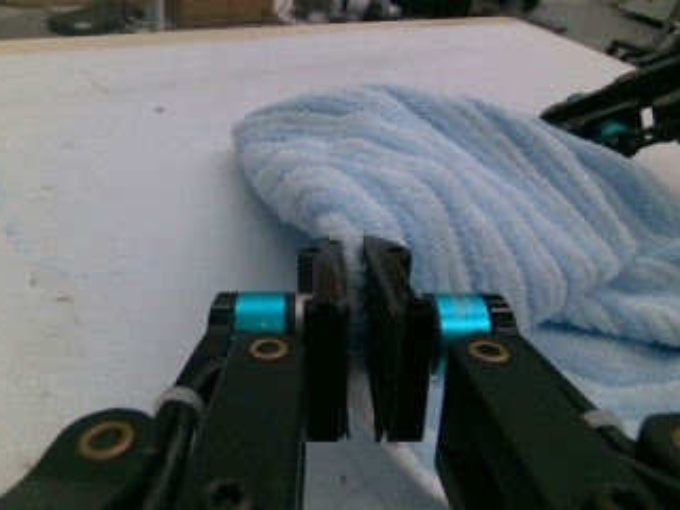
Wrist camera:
The distance from the camera to point 81,77 is 26.6 centimetres.
Relative to the camera, point 22,179 sits at a depth of 18.9 centimetres.
The camera is separated from point 674,283 by 19.8 centimetres.
Going straight from point 674,283 to point 338,192 covers 15.0 centimetres.
